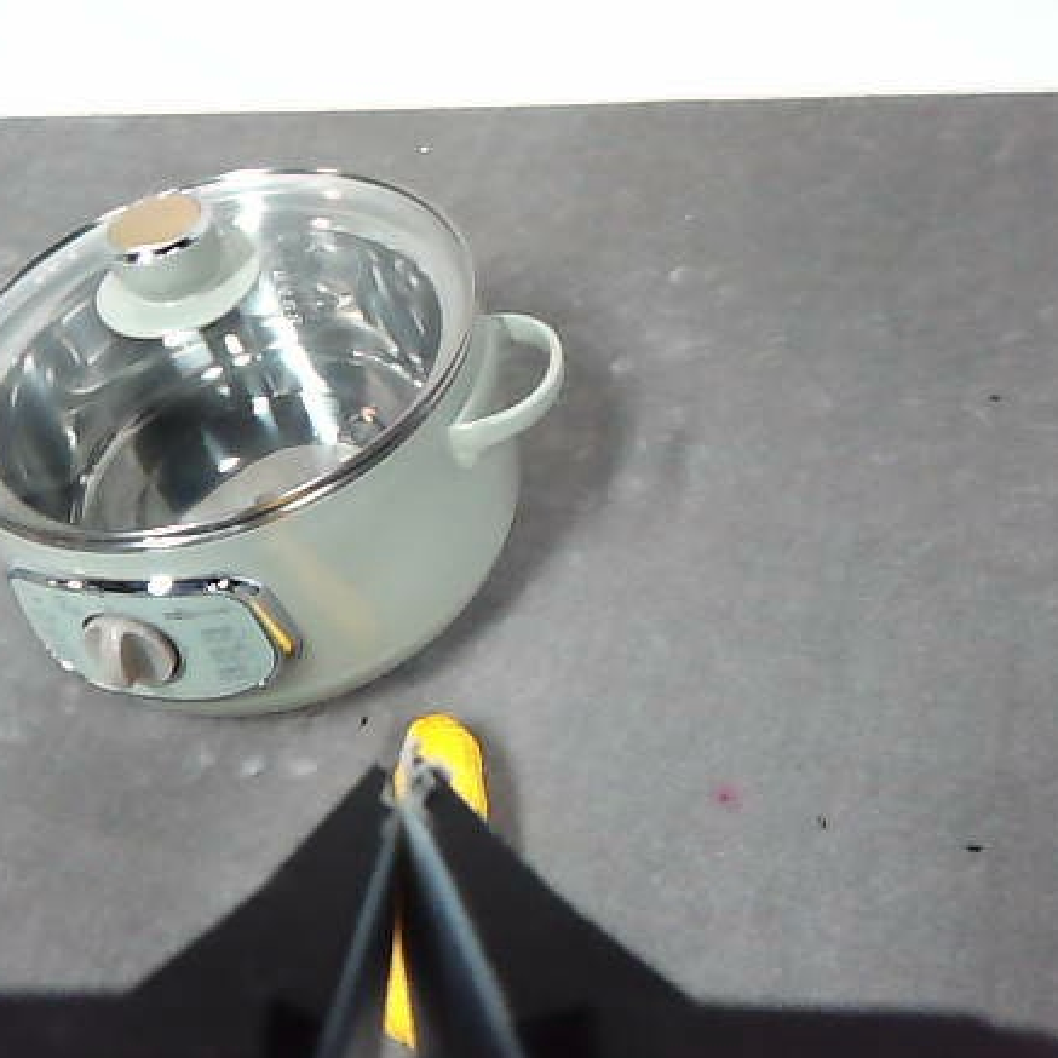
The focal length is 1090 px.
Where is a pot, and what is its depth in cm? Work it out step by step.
Pixel: (369, 567)
Edges: (145, 196), (391, 668)
Span in the image = sqrt((391 - 145)**2 + (668 - 196)**2) = 532 px
True span ~ 21.9 cm
Distance from the camera = focal length * true span / span in the image = 1090 * 21.9 / 532 = 44.9 cm
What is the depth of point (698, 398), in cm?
57.5
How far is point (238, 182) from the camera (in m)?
0.515
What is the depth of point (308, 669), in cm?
45.3
